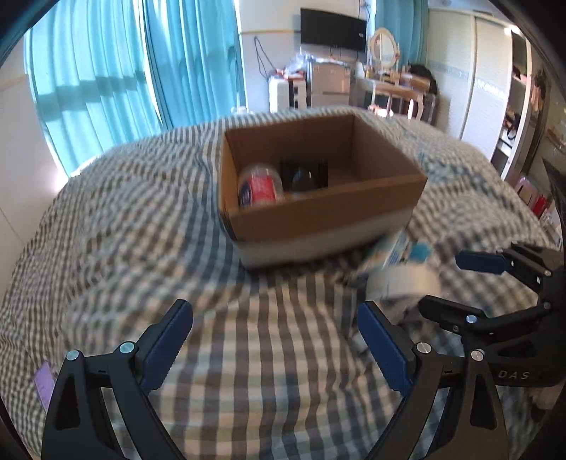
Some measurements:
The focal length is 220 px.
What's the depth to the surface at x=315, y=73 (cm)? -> I'd estimate 144.8 centimetres.
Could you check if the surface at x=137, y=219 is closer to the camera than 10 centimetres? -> No
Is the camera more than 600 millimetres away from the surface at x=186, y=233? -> No
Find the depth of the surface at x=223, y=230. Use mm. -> It's roughly 288 millimetres from the lens.
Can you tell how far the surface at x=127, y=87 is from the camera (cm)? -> Maybe 101.2 centimetres.
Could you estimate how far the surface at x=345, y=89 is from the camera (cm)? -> That's 160.4 centimetres.
